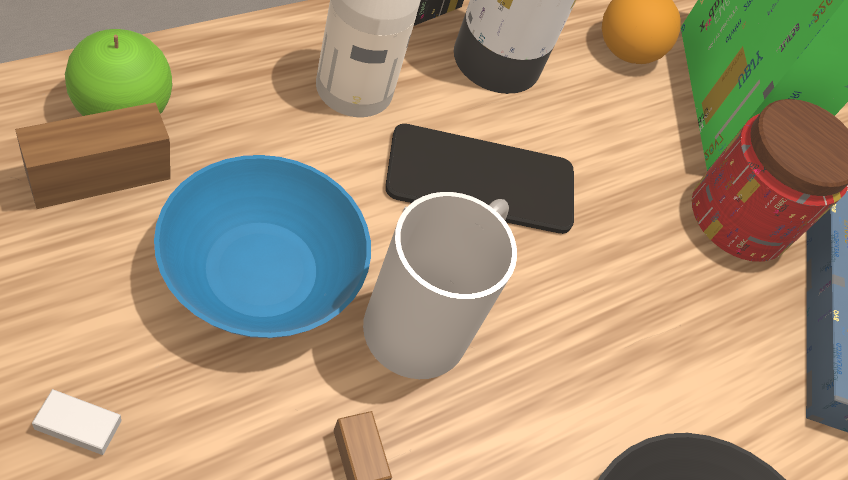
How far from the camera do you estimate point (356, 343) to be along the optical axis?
22.93 inches

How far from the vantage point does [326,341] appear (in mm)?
578

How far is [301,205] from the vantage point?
610 millimetres

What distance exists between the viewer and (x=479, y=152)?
68.1cm

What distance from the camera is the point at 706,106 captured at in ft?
2.466

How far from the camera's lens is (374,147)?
672 mm

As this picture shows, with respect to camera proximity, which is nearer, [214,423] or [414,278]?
[414,278]

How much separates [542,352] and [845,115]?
408 mm

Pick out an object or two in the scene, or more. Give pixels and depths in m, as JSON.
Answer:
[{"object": "block", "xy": [77, 422], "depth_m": 0.505}, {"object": "mug", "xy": [450, 261], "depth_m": 0.581}]

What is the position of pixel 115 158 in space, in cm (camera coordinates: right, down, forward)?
(-19.7, -5.2, 57.4)

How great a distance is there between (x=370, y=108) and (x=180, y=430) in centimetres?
27.9

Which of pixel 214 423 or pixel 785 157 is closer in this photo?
pixel 214 423

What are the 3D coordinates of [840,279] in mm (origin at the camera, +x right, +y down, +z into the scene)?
(304, 29, 658)

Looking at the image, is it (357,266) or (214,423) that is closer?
(214,423)

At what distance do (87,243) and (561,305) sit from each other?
321 millimetres

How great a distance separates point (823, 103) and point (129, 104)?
1.618 ft

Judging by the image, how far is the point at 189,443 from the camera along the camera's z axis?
1.720ft

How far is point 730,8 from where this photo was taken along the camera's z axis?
0.734 metres
